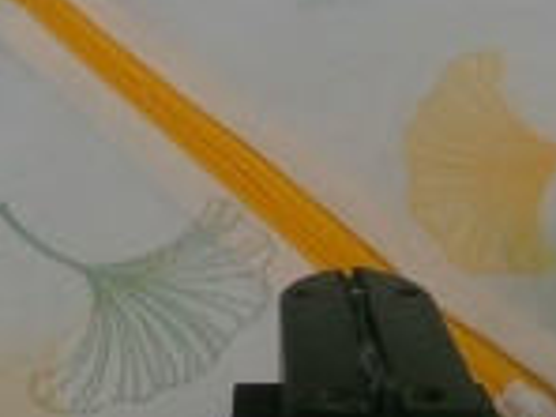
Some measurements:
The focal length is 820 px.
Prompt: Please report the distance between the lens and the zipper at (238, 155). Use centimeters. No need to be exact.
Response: Approximately 18 centimeters.

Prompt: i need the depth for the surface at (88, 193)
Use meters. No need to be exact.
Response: I'd estimate 0.18 meters.

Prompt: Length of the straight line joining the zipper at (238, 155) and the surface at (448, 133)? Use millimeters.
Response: Roughly 45 millimeters in a straight line.

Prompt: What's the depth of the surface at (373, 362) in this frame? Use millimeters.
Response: Roughly 83 millimeters.

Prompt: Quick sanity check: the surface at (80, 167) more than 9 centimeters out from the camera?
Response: Yes.

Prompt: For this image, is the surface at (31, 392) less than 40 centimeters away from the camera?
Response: Yes.

